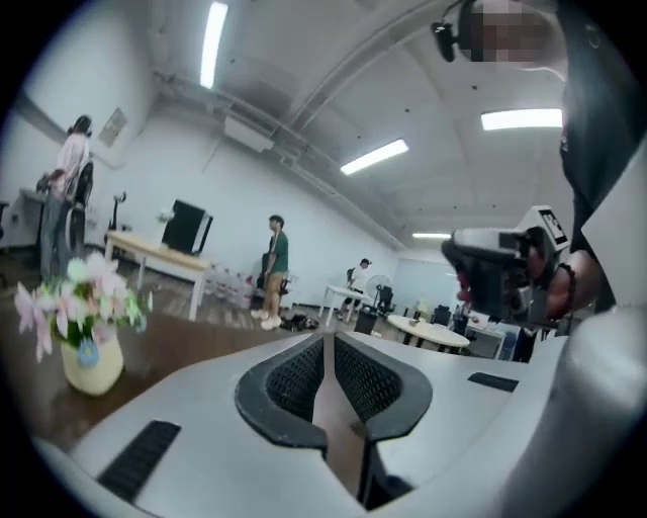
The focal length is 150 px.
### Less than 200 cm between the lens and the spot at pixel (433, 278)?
No.

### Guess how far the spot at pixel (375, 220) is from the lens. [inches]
186 in.

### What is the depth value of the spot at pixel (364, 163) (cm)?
222 cm.

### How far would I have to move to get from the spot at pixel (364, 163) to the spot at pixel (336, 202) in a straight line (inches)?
72 in.

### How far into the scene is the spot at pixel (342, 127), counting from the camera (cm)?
245 cm.

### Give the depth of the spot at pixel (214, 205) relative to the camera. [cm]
245 cm.

